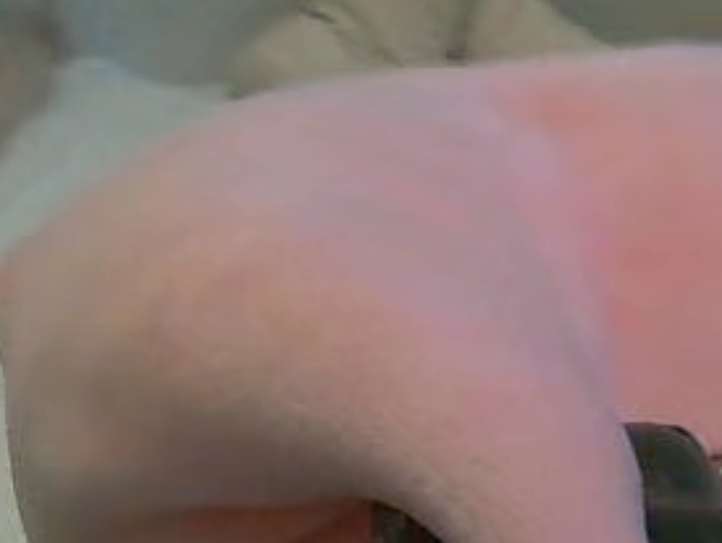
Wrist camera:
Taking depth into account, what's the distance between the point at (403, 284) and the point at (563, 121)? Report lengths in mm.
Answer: 64 mm
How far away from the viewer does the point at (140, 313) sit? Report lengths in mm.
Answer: 93 mm
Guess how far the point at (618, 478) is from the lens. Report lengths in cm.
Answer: 6.2 cm
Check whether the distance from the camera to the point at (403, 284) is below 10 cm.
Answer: yes
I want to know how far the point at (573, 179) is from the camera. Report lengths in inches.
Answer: 5.0 in
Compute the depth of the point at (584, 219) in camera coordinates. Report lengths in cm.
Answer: 12.2 cm
